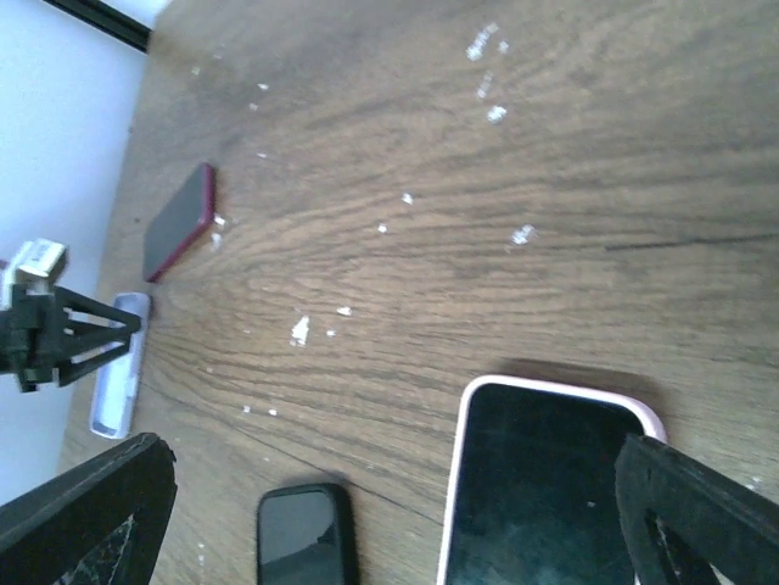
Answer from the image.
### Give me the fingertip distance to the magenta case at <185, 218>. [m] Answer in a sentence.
The magenta case at <185, 218> lies roughly 0.421 m from the fingertips.

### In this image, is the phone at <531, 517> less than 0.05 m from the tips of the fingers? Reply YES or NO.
NO.

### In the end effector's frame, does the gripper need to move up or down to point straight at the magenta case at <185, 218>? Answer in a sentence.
In the gripper's own frame, the vertical direction toward the magenta case at <185, 218> is down.

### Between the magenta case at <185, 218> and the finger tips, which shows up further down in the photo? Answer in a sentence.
The finger tips are further down in the photo.

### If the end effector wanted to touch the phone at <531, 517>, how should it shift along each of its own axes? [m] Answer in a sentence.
In the end effector's own frame, reaching the phone at <531, 517> takes a move of 0.050 m to the right, 0.075 m down and 0.050 m forward.

